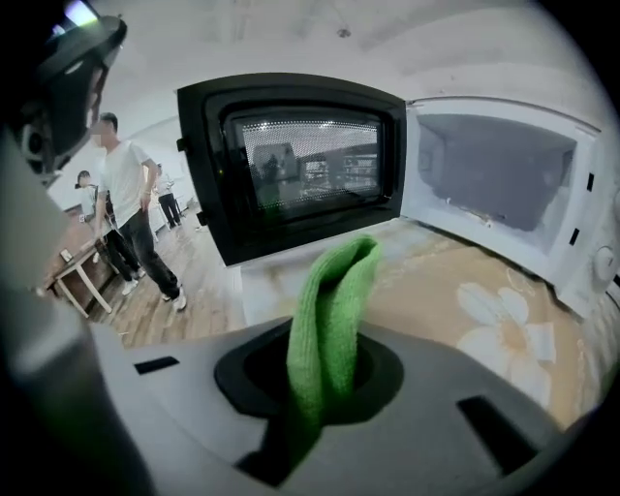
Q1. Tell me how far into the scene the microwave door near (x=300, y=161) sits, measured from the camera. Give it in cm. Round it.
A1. 19 cm or so.

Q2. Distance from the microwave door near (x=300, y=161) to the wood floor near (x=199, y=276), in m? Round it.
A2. Just about 1.80 m.

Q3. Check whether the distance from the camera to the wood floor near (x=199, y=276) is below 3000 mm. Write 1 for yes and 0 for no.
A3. 1

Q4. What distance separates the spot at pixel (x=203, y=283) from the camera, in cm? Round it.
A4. 128 cm or so.

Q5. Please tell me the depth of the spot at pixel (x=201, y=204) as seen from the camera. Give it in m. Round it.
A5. 0.15 m.

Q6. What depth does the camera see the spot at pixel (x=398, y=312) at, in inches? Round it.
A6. Maybe 5 in.

